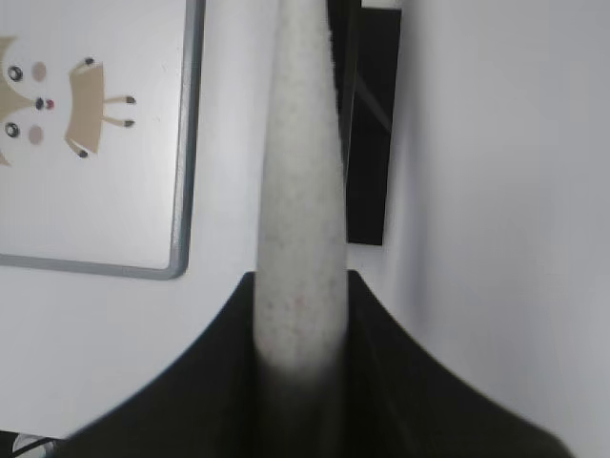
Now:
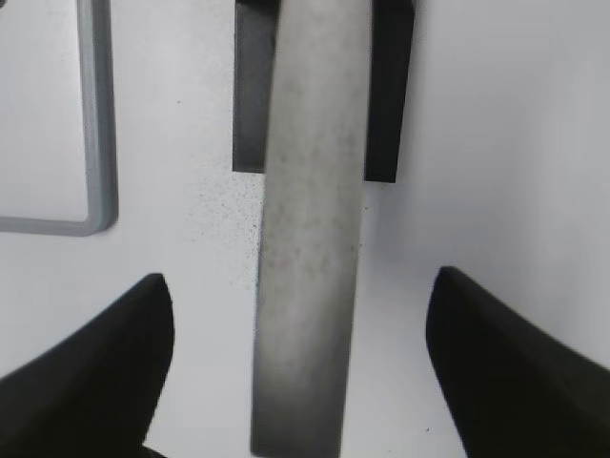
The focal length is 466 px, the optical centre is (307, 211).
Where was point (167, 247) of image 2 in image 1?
[218, 290]
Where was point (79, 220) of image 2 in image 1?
[161, 268]
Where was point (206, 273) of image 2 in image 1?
hidden
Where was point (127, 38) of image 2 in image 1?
[204, 146]
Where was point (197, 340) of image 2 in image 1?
hidden
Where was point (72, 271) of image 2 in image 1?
[148, 307]
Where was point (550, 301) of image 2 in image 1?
[505, 340]
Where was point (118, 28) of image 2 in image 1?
[200, 139]
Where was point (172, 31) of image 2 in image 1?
[234, 142]
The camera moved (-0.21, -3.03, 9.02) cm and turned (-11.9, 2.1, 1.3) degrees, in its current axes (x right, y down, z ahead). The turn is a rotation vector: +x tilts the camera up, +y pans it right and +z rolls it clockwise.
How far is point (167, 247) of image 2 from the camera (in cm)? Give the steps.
In image 1: (218, 290)
Lens distortion: small
With the camera's turn undone = (218, 290) rotated by (11.9, -2.1, -1.3) degrees = (202, 195)
Shift in y = 195 - 247 = -52 px
Pixels from centre = 195 - 211 = -16 px
Depth = (focal length × move down - pixels from centre × move ahead) / shift = (466 × (-3.03) - (-16) × 9.02) / (-52) = (-1411.98 - (-144.32)) / (-52) = -1267.66 / (-52) = 24.4 cm
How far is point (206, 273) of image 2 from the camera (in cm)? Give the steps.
In image 1: hidden, so can't triangulate
Depth ≈ 24.3 cm
